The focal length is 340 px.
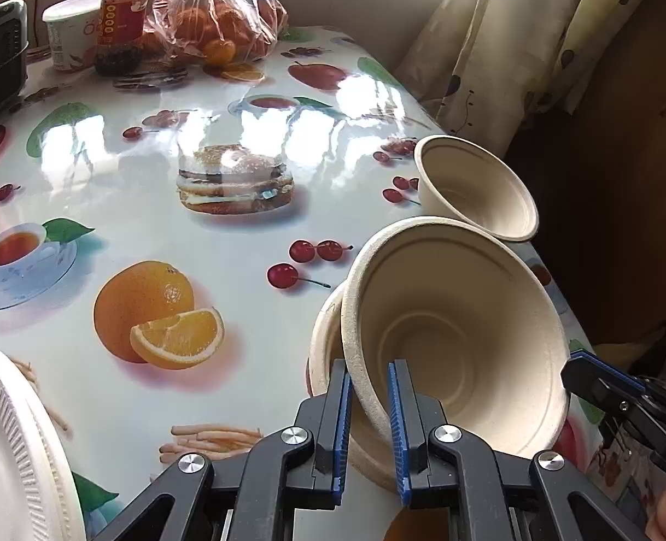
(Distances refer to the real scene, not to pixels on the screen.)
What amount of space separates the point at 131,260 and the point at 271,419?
0.426 feet

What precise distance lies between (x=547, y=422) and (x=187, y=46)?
48.2 centimetres

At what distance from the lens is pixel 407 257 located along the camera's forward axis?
0.546 ft

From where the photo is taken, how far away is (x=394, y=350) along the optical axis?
0.174 metres

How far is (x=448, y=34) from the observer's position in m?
0.564

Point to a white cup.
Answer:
(68, 31)

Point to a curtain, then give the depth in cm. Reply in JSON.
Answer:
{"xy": [533, 27], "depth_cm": 37.8}

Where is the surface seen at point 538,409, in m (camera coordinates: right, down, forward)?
(0.105, 0.071, 0.139)

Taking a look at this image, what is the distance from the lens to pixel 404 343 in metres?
0.178

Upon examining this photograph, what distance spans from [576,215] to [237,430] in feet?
3.227

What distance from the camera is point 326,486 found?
67 millimetres

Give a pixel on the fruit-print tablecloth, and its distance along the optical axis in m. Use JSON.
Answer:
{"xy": [150, 180], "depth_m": 0.225}

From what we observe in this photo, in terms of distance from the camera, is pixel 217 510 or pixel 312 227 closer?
pixel 217 510

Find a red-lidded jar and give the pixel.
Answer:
[123, 16]

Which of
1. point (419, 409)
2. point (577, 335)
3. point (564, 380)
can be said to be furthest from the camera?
point (577, 335)

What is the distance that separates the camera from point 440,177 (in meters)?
0.313

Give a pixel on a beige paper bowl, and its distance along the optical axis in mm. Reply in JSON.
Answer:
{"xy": [456, 332], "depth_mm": 188}

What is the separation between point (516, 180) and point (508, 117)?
298 mm

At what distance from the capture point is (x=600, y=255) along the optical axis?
0.714 m

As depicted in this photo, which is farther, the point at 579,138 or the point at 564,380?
the point at 579,138

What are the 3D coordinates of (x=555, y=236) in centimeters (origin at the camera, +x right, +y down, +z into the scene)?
(64.8, -10.7, 83.0)

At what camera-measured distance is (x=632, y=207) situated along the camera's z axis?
0.607 metres
